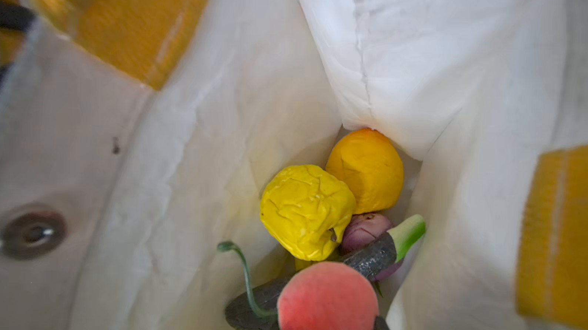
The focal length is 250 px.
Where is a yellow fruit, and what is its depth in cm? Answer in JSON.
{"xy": [364, 162], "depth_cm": 20.5}
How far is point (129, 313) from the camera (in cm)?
10.2
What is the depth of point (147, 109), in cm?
8.4
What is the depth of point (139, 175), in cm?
8.8
